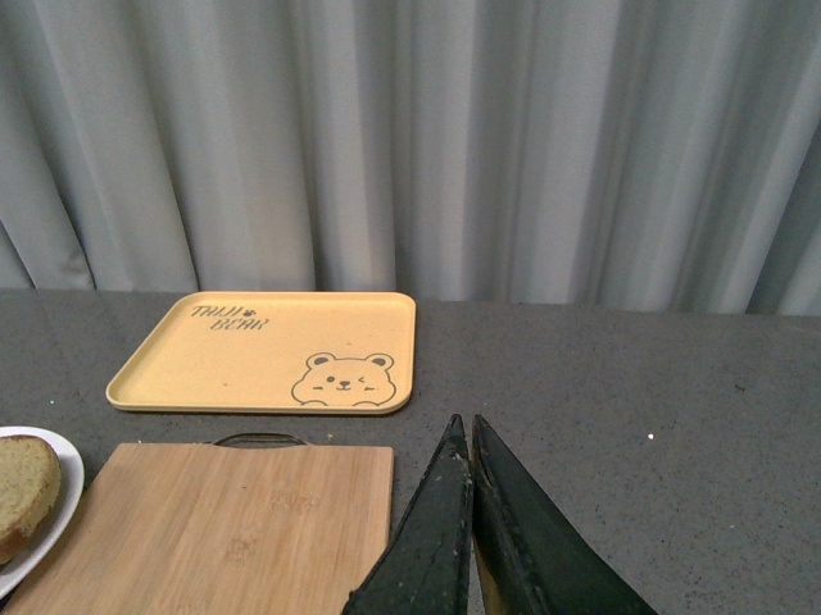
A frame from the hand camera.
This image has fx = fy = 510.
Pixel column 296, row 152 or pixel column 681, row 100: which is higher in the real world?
Pixel column 681, row 100 is higher.
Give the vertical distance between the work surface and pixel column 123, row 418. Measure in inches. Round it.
Its height is 0 inches.
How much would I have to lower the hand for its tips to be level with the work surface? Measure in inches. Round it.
I'd estimate 10 inches.
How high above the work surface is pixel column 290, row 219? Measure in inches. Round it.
Its height is 5 inches.
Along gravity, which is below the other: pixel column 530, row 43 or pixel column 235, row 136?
Pixel column 235, row 136 is lower.
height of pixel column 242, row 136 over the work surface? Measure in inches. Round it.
Its height is 9 inches.
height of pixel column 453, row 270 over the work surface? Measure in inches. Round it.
Its height is 2 inches.
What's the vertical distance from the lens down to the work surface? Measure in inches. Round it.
The camera is at 13 inches.
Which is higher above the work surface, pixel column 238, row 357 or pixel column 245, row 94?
It's pixel column 245, row 94.
